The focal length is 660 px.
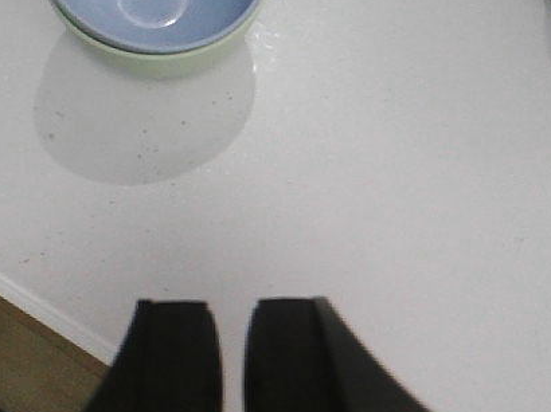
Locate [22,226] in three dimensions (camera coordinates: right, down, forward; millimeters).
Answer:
(-146, 12, 372)

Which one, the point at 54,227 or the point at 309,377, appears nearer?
the point at 309,377

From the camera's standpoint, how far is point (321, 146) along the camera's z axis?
1.363 feet

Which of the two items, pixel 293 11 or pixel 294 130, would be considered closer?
pixel 294 130

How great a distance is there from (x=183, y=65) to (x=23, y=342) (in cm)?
83.3

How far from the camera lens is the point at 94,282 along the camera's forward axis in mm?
366

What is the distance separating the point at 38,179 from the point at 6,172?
20 mm

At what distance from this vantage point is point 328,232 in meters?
0.40

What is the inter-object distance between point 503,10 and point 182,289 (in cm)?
29.7

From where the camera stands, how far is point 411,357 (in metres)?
0.38

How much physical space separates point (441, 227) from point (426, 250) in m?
0.02

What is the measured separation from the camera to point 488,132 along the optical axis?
1.426 feet

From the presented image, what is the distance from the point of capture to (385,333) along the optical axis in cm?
37.8

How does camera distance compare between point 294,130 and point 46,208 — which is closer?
point 46,208

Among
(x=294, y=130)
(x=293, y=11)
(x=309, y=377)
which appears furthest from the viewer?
(x=293, y=11)

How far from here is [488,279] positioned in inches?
15.66

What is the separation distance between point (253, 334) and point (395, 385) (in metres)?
0.03

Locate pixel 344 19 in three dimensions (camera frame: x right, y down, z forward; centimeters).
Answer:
(4.7, -12.8, 45.4)

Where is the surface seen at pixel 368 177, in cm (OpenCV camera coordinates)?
(5.7, -1.8, 41.2)

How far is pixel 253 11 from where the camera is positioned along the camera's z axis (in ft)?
1.22

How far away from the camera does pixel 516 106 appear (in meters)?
0.44

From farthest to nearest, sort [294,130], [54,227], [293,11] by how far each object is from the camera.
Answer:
[293,11] > [294,130] > [54,227]

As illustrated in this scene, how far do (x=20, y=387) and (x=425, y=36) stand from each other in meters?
0.87
